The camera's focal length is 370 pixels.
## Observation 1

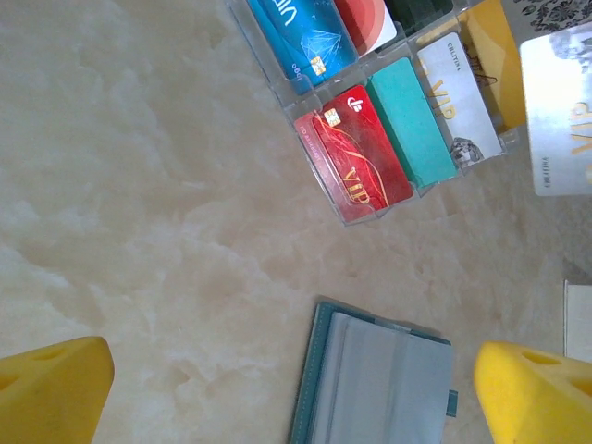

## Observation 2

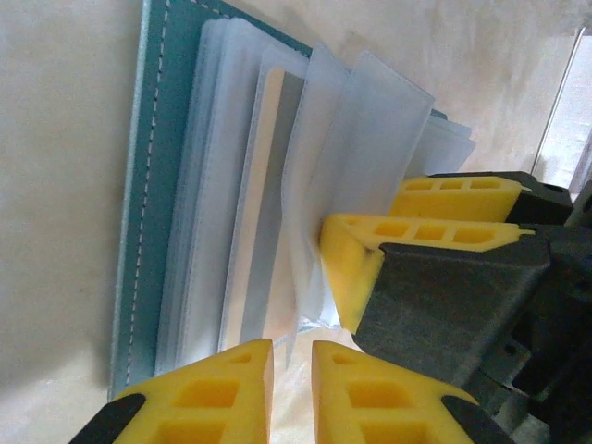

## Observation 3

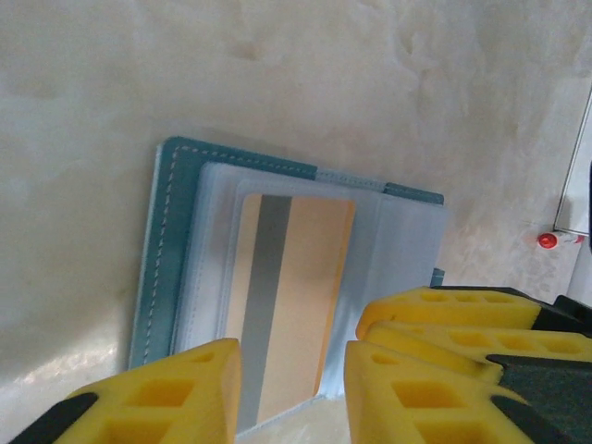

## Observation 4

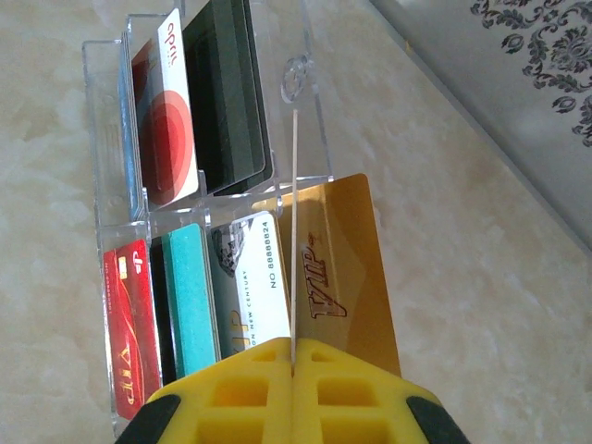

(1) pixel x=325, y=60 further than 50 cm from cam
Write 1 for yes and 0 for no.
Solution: 0
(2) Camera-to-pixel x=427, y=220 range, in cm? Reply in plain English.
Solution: Measured from the camera, pixel x=427, y=220 is 26.7 cm away.
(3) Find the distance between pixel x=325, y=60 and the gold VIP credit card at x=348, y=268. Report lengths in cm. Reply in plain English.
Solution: The estimated distance from the gold VIP credit card at x=348, y=268 to pixel x=325, y=60 is 18.9 cm.
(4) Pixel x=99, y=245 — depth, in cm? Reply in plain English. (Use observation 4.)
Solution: From the look of it, pixel x=99, y=245 is 20.3 cm from the camera.
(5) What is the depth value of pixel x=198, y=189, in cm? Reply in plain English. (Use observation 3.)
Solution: Pixel x=198, y=189 is at a depth of 10.2 cm.
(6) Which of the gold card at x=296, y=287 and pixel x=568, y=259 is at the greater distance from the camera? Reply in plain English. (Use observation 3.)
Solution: Of the gold card at x=296, y=287 and pixel x=568, y=259, the one with the larger depth is pixel x=568, y=259.
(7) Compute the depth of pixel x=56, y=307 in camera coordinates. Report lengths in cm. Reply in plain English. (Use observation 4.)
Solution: Pixel x=56, y=307 sits 19.3 cm from the camera.
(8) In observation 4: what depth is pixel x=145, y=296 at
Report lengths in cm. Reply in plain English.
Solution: The range from the camera to pixel x=145, y=296 is 16.5 cm.
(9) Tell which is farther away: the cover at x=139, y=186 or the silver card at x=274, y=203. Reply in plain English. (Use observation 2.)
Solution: From the camera's viewpoint, the farther of the cover at x=139, y=186 and the silver card at x=274, y=203 is the silver card.
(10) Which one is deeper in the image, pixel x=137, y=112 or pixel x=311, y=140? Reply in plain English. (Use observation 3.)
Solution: Of pixel x=311, y=140 and pixel x=137, y=112, the camera is farther from pixel x=311, y=140.
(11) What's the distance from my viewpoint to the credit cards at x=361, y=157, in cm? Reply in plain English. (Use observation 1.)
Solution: Relative to the camera, the credit cards at x=361, y=157 sit at a depth of 25.5 cm.
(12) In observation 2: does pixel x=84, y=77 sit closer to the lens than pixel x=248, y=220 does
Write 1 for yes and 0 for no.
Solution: 1
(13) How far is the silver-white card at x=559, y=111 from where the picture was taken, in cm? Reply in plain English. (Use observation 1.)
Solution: Measured from the camera, the silver-white card at x=559, y=111 is 18.4 cm away.
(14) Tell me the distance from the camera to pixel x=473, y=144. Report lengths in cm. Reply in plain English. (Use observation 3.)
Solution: In camera coordinates, pixel x=473, y=144 has a depth of 22.6 cm.
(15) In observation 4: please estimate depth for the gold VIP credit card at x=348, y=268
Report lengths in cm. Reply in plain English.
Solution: From the look of it, the gold VIP credit card at x=348, y=268 is 13.4 cm from the camera.
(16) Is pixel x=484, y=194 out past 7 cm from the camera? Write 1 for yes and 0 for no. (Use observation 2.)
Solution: 1
